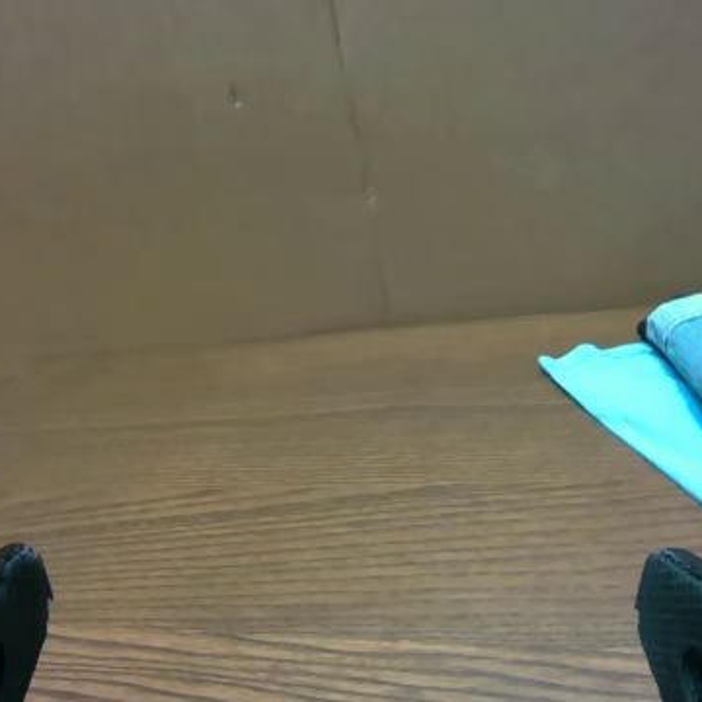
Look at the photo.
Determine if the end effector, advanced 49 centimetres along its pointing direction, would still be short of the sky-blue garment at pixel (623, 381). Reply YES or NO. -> NO.
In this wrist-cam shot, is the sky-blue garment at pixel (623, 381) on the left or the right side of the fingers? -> Right.
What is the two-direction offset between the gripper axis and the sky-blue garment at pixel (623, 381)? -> 20.5 centimetres right, 14.4 centimetres down.
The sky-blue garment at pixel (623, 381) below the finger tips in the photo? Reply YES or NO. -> NO.
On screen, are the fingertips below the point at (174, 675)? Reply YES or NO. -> NO.
